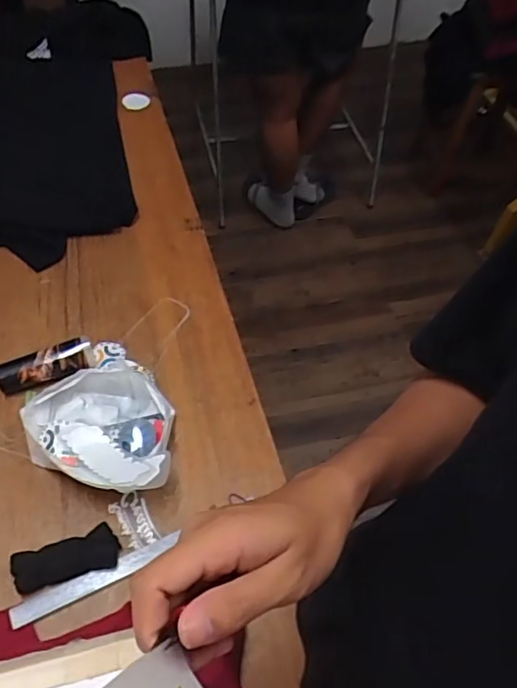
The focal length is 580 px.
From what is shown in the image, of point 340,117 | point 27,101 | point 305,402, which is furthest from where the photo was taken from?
point 340,117

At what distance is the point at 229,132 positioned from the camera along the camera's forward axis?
243.0cm

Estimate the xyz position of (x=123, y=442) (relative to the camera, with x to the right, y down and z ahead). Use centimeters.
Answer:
(-18.8, 13.7, 79.6)

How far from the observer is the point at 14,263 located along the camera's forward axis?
1000 mm

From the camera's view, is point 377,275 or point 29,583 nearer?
point 29,583

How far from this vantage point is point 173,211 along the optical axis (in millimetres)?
1120

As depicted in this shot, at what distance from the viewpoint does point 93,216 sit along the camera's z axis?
1466 millimetres

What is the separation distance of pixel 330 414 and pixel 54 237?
3.428ft

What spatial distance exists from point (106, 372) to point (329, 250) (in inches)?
59.44

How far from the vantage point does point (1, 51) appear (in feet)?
4.29

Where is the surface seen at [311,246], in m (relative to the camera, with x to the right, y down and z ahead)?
(0.197, -0.362, 2.198)

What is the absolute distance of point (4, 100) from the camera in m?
1.28

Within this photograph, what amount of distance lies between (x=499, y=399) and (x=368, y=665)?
0.24 m

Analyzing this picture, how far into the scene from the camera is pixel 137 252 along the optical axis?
1.03 meters

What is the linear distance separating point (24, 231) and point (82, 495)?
0.49 meters

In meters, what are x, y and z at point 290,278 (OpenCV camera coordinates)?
(0.114, -0.233, 2.114)

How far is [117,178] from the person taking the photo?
4.698ft

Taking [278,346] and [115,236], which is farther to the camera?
[278,346]

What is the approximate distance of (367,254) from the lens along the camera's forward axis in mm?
2253

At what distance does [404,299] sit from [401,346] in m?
0.24

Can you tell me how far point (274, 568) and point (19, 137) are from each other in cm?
131.9

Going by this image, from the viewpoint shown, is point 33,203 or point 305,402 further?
point 305,402

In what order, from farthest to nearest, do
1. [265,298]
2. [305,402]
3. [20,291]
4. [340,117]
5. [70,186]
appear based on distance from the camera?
[340,117] → [265,298] → [305,402] → [70,186] → [20,291]
